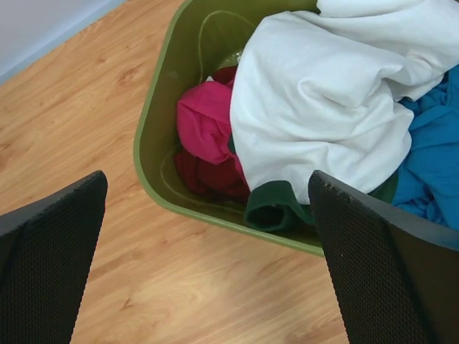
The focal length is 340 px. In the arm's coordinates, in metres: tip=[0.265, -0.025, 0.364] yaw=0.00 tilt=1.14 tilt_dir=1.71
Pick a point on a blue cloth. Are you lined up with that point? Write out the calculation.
Blue cloth: pixel (450, 152)
Going straight down, the gripper lands at: (265, 200)
Offset right in the picture ≈ 0.169 m
Offset up in the picture ≈ 0.043 m
Picture right, in the arm's axes = (cos(yaw), sin(yaw)) = (cos(0.00), sin(0.00)) = (1.000, 0.000)
Picture up, in the arm's axes = (-sin(yaw), cos(yaw)) = (0.000, 1.000)
Move = offset right * picture right + offset up * picture up = 0.169 * (1.000, 0.000) + 0.043 * (0.000, 1.000) = (0.169, 0.043) m
Target = tip + move = (0.265, -0.025) + (0.169, 0.043) = (0.434, 0.018) m
Length of the move = sqrt(0.169^2 + 0.043^2) = 0.174 m
Lined up (within 0.02 m)? 0.174 >= 0.02, so no
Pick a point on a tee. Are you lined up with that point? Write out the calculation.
Tee: pixel (319, 109)
Going straight down, the gripper lands at: (265, 200)
Offset right in the picture ≈ 0.054 m
Offset up in the picture ≈ 0.082 m
Picture right, in the arm's axes = (cos(yaw), sin(yaw)) = (cos(0.00), sin(0.00)) = (1.000, 0.000)
Picture up, in the arm's axes = (-sin(yaw), cos(yaw)) = (0.000, 1.000)
Move = offset right * picture right + offset up * picture up = 0.054 * (1.000, 0.000) + 0.082 * (0.000, 1.000) = (0.054, 0.082) m
Target = tip + move = (0.265, -0.025) + (0.054, 0.082) = (0.319, 0.057) m
Length of the move = sqrt(0.054^2 + 0.082^2) = 0.098 m
Lined up (within 0.02 m)? 0.098 >= 0.02, so no
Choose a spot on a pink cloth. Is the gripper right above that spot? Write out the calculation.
Pink cloth: pixel (206, 118)
Going straight down, the gripper lands at: (265, 200)
Offset right in the picture ≈ -0.079 m
Offset up in the picture ≈ 0.108 m
Picture right, in the arm's axes = (cos(yaw), sin(yaw)) = (cos(0.00), sin(0.00)) = (1.000, 0.000)
Picture up, in the arm's axes = (-sin(yaw), cos(yaw)) = (0.000, 1.000)
Move = offset right * picture right + offset up * picture up = -0.079 * (1.000, 0.000) + 0.108 * (0.000, 1.000) = (-0.079, 0.108) m
Target = tip + move = (0.265, -0.025) + (-0.079, 0.108) = (0.186, 0.083) m
Length of the move = sqrt((-0.079)^2 + 0.108^2) = 0.134 m
Lined up (within 0.02 m)? 0.134 >= 0.02, so no
